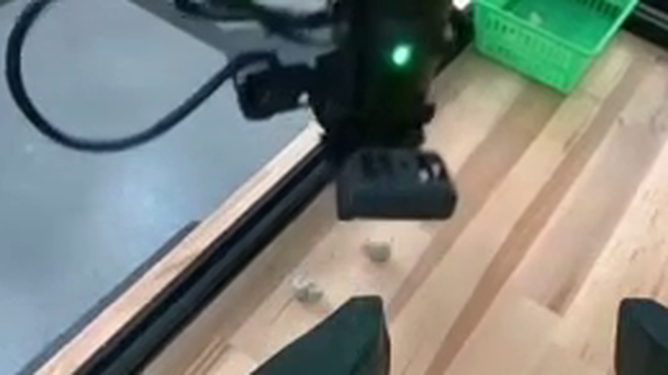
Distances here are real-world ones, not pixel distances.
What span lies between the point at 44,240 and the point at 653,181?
1.227m

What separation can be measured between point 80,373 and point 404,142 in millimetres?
213

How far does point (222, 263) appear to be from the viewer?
1.707 ft

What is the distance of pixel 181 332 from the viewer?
0.497 meters

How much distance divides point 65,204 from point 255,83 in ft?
4.231

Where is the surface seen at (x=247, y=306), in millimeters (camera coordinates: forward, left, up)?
(513, 50, -72)

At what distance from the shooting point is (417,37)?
16.54 inches

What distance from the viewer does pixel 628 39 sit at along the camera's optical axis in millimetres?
737

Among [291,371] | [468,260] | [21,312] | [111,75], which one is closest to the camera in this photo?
[291,371]

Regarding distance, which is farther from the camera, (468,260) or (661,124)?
(661,124)

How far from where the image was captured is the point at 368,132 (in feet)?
1.491

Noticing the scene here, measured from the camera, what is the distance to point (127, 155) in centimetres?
173.2

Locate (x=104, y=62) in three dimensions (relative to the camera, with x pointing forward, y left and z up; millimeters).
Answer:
(1918, 500, 275)

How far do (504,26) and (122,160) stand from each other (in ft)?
3.937

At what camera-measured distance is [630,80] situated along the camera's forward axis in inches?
27.39

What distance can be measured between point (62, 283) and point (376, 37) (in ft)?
4.006

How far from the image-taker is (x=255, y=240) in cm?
53.7

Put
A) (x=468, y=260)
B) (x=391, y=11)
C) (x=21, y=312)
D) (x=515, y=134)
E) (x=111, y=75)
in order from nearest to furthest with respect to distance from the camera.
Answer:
(x=391, y=11) → (x=468, y=260) → (x=515, y=134) → (x=21, y=312) → (x=111, y=75)

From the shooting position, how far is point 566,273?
55.0cm

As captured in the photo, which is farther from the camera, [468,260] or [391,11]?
[468,260]

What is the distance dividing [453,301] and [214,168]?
1.250 metres

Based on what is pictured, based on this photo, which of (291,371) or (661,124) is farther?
(661,124)

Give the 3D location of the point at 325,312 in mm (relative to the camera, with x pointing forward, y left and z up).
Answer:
(515, 4, -76)
